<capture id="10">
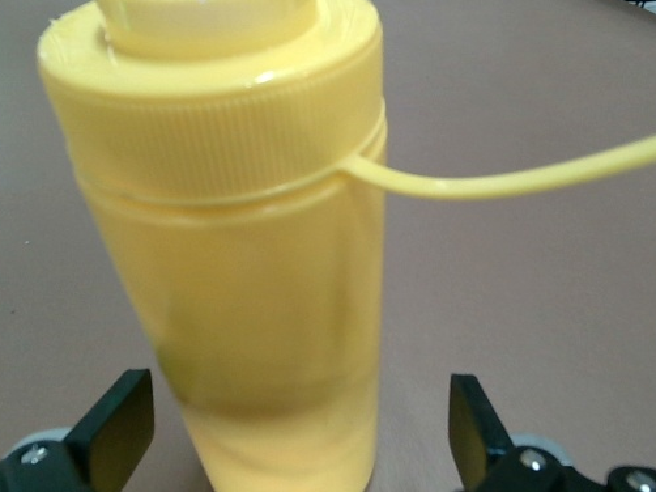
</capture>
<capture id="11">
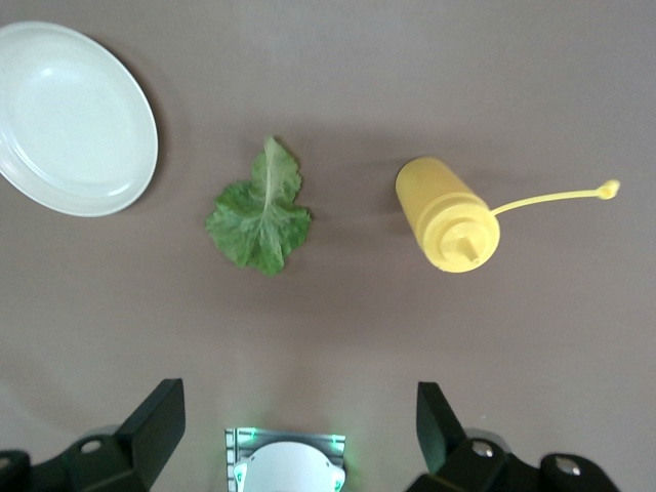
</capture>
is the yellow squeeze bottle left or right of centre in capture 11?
right
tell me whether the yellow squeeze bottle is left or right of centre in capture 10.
left
